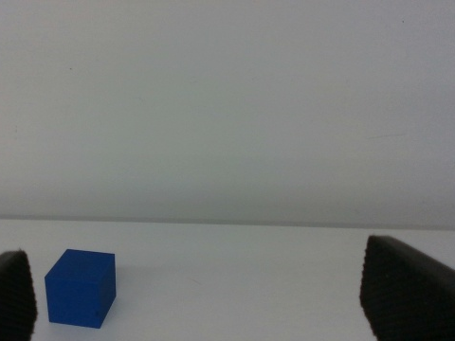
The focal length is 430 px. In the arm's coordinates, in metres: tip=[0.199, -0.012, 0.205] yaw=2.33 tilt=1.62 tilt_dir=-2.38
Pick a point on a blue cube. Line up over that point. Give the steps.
Blue cube: pixel (81, 276)
Going straight down, the gripper lands: below the picture
Offset right in the picture ≈ -0.093 m
Offset up in the picture ≈ 0.255 m
Picture right, in the arm's axes = (cos(yaw), sin(yaw)) = (cos(2.33), sin(2.33)) = (-0.688, 0.725)
Picture up, in the arm's axes = (-sin(yaw), cos(yaw)) = (-0.725, -0.688)
Move = offset right × picture right + offset up × picture up = -0.093 × (-0.688, 0.725) + 0.255 × (-0.725, -0.688) = (-0.121, -0.243) m
New position = tip + move = (0.199, -0.012) + (-0.121, -0.243) = (0.078, -0.255) m
Length of the move = √((-0.121)² + (-0.243)²) = 0.271 m
Already lined up (within 0.02 m)? 0.271 ≥ 0.02, so no
